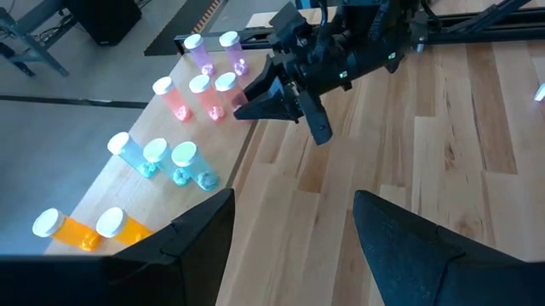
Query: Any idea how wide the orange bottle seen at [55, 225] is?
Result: 2.4cm
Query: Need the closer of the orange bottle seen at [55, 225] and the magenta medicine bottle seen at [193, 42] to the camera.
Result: the orange bottle
